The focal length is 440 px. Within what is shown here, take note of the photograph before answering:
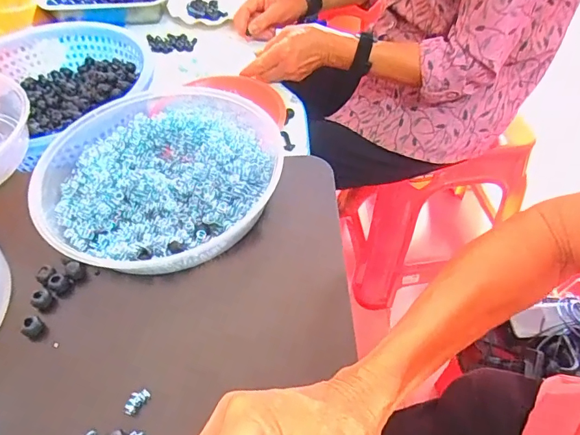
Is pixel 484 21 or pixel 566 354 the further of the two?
pixel 566 354

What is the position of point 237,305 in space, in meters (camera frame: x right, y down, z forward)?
(-0.044, 0.074, 0.367)

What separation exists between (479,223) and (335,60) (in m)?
1.001

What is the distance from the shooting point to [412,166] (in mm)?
792

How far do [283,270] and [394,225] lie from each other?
63.5cm

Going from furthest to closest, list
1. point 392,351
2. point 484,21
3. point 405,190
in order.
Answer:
1. point 405,190
2. point 484,21
3. point 392,351

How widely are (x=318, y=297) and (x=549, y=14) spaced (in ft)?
1.942

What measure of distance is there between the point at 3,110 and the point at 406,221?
0.761 m

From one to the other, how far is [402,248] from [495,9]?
55.9 centimetres

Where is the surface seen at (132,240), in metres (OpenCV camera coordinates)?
(-0.138, 0.020, 0.383)

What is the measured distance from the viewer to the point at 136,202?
0.411 m

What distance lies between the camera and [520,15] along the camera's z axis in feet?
1.963

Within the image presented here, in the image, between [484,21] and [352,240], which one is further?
[352,240]

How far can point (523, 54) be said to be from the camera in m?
0.693

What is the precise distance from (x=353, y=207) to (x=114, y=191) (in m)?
0.851

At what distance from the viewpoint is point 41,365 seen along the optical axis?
1.085 feet

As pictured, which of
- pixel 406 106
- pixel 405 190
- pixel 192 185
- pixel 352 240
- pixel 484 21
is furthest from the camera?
pixel 352 240

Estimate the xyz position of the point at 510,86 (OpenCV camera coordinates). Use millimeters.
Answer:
(367, -219, 730)

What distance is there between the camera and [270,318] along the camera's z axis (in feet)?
1.190

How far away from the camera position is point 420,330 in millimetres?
291

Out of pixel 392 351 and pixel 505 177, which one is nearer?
pixel 392 351

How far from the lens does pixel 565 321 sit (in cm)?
69.7

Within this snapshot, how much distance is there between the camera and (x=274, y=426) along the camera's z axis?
0.224 meters
